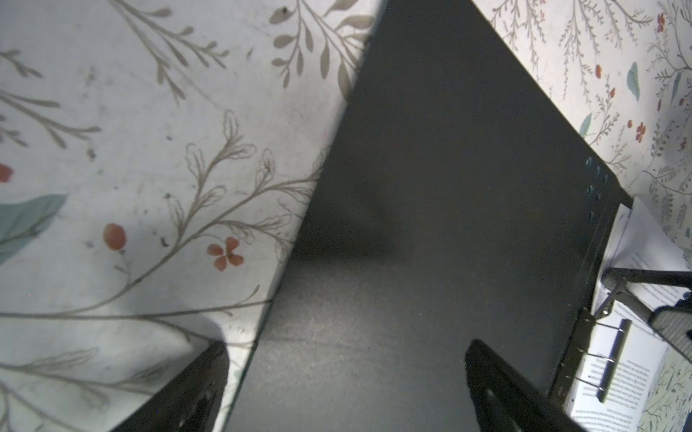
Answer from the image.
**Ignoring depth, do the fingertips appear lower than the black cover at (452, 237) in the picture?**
yes

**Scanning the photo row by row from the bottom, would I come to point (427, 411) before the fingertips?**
yes

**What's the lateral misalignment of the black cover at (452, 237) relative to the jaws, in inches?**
2.4 in to the right

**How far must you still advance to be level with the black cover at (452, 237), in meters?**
0.055 m

